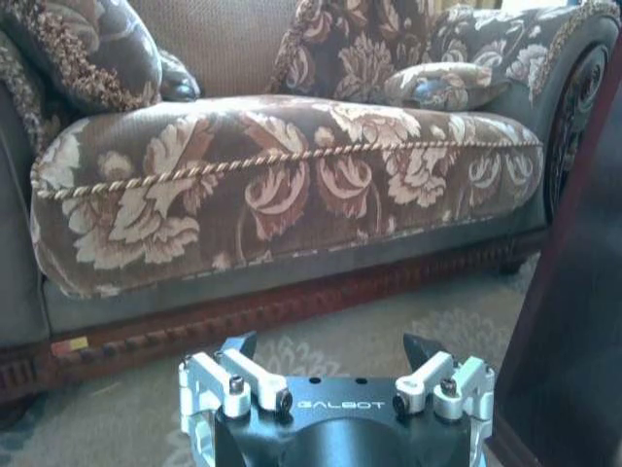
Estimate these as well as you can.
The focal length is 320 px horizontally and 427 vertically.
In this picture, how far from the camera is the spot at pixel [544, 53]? 103.3 centimeters.
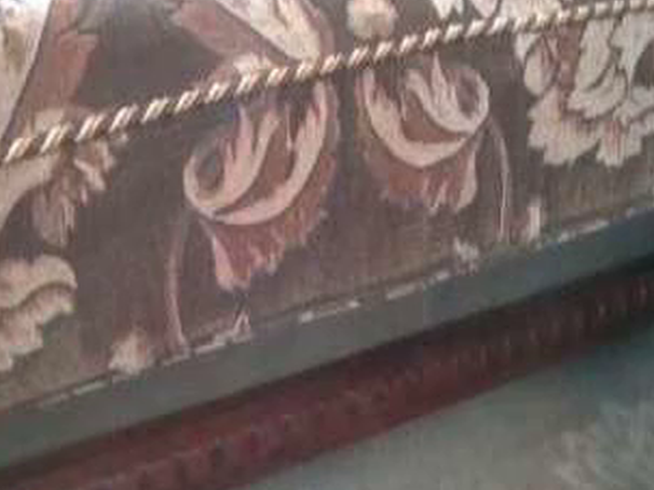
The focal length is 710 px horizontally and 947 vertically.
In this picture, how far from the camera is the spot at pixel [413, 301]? 79.2 centimeters.
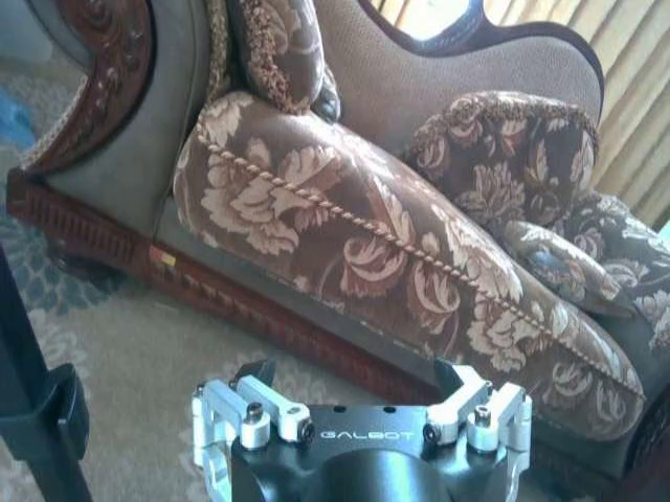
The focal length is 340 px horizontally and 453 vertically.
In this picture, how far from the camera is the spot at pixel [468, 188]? 129.4 centimeters.
